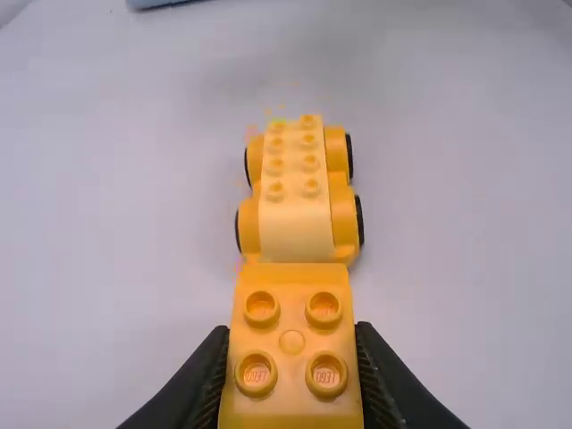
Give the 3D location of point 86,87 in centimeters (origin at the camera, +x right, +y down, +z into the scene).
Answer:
(-20.5, -12.9, 34.1)

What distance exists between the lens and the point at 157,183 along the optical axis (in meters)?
0.235

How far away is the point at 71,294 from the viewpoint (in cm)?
18.8

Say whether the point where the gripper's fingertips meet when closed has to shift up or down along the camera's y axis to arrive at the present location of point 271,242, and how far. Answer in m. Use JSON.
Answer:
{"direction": "up", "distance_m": 0.023}

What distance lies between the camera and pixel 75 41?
1.382 ft

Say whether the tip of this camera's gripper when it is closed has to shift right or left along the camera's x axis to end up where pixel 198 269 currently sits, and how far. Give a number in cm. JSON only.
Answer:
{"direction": "left", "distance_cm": 5.1}

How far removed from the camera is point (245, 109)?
10.84 inches

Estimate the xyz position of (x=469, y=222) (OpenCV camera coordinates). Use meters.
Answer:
(0.092, 0.003, 0.181)

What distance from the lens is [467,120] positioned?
0.231 meters

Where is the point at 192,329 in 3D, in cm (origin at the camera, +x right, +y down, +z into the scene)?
(-4.8, 5.3, 16.6)

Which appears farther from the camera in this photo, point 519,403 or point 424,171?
point 424,171

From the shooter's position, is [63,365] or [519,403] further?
[63,365]

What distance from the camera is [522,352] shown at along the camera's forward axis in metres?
0.139

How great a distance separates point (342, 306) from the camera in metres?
0.094

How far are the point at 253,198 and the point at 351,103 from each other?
136mm

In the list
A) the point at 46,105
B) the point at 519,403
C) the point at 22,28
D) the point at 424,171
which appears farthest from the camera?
the point at 22,28

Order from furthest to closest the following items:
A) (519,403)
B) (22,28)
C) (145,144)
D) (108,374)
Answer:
(22,28)
(145,144)
(108,374)
(519,403)

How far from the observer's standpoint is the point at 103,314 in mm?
178

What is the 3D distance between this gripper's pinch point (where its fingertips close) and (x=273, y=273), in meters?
0.021

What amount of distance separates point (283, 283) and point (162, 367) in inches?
3.75

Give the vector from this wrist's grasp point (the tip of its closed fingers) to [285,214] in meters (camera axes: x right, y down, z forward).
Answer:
(-0.004, -0.036, 0.057)

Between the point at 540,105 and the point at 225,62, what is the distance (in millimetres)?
260

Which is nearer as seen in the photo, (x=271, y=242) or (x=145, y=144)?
(x=271, y=242)

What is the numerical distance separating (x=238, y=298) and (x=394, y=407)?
0.050m

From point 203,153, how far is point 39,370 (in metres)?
0.156

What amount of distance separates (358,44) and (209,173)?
0.626ft

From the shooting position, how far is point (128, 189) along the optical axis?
0.774 ft
